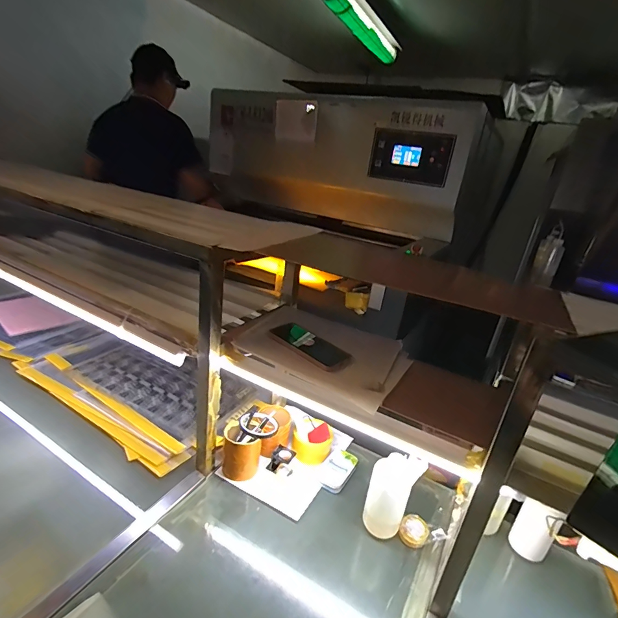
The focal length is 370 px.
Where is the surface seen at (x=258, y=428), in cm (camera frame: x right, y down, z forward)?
(-11.2, 26.8, 83.4)

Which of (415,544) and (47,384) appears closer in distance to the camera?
(415,544)

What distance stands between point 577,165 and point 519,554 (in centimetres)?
221.6

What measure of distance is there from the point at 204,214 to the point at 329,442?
748 mm

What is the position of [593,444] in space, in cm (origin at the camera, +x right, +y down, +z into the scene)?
(43.9, 20.9, 57.5)

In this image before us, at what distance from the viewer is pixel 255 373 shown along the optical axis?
740mm

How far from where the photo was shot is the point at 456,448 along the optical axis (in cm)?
57.1

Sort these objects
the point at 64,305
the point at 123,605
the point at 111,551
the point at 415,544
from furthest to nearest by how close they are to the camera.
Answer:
1. the point at 64,305
2. the point at 415,544
3. the point at 111,551
4. the point at 123,605

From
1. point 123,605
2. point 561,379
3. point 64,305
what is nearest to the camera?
point 123,605

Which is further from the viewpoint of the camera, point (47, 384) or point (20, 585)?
point (47, 384)

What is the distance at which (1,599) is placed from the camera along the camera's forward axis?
58.8 centimetres

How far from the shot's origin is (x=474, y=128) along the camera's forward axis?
2.072m

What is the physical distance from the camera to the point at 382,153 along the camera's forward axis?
7.504 feet

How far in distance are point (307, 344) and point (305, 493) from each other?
1.115ft

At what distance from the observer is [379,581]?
0.665 meters

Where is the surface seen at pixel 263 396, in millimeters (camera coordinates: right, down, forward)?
(-132, 256, 1093)

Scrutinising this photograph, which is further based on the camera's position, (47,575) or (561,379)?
(561,379)

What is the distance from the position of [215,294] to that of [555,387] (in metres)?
1.592

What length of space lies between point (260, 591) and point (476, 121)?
2.319 m

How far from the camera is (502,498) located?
2.449 ft

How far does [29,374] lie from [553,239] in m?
2.306

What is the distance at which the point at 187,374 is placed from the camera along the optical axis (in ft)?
3.839

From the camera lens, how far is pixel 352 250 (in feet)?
6.816
